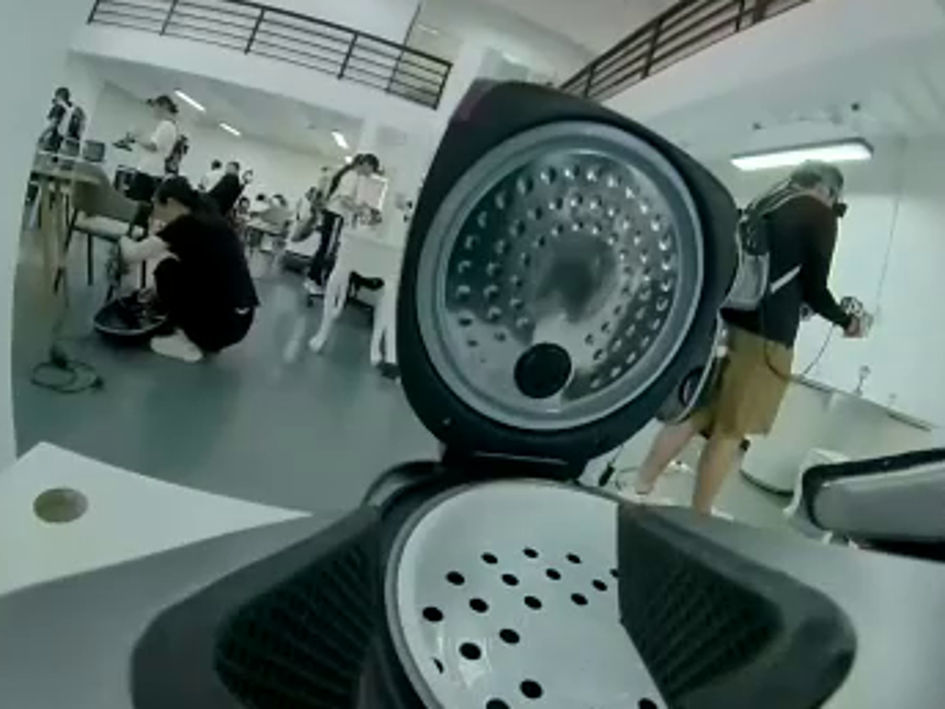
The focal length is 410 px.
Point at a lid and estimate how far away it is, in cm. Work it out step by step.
Location: (567, 248)
Edge pixels: (514, 453), (609, 112)
Span in pixels = sqrt((609 - 514)**2 + (453 - 112)**2) = 354 px
Actual span ~ 25.6 cm
Depth = focal length * actual span / span in pixels = 410 * 25.6 / 354 = 29.6 cm
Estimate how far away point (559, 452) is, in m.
0.323
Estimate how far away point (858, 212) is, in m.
2.481
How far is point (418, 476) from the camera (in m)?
0.283
